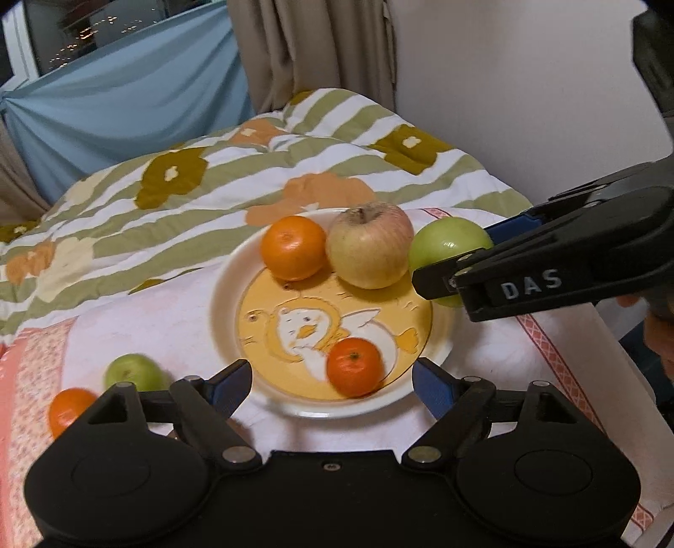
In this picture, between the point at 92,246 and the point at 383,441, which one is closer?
the point at 383,441

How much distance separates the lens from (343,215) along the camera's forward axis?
24.8 cm

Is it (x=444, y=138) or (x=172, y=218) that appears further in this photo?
(x=444, y=138)

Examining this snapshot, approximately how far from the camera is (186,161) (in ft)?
2.568

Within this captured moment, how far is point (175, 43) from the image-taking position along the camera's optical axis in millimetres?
875

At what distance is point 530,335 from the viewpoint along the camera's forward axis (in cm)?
22.8

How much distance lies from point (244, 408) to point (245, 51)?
48.69 inches

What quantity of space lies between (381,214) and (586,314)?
0.215 metres

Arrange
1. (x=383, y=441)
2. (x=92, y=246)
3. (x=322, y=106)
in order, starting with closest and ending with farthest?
(x=383, y=441) < (x=92, y=246) < (x=322, y=106)

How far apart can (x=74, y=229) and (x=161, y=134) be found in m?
0.656

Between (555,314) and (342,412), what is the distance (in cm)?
21.1

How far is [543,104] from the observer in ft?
1.916

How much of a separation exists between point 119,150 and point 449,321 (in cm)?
152.4

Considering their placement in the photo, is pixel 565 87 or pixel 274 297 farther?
pixel 565 87

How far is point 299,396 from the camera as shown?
8.27 inches

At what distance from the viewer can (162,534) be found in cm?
3.5

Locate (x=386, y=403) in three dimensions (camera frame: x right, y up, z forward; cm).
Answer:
(3.2, -6.5, 17.5)

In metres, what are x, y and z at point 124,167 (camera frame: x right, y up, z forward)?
(-0.717, 0.432, 0.849)

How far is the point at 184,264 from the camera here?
592mm

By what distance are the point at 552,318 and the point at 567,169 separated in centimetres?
67.6

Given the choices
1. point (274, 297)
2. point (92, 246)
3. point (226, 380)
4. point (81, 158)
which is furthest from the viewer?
point (81, 158)

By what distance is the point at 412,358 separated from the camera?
0.222 meters

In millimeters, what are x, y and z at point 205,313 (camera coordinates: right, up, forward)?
(-98, -16, 231)
